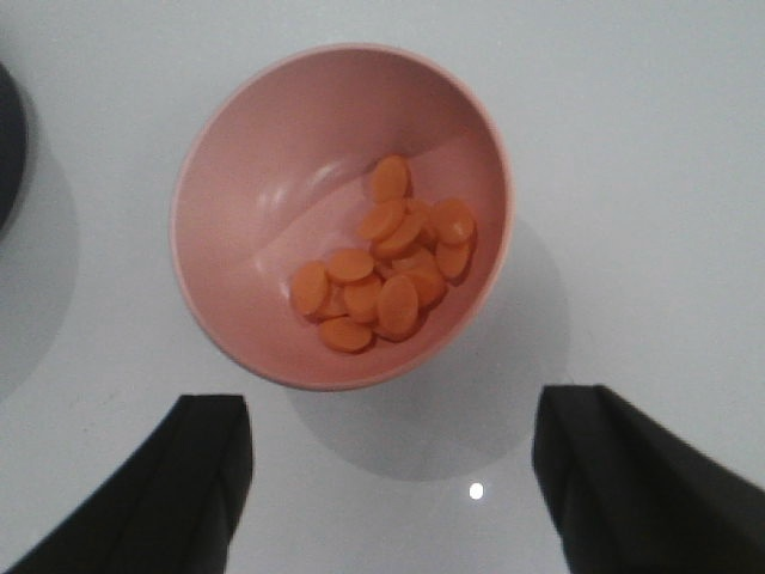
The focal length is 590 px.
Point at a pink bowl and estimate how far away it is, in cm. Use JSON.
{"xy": [271, 194], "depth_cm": 27.8}
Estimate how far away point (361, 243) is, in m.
0.276
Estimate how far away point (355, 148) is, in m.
0.277
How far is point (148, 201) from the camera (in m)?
0.311
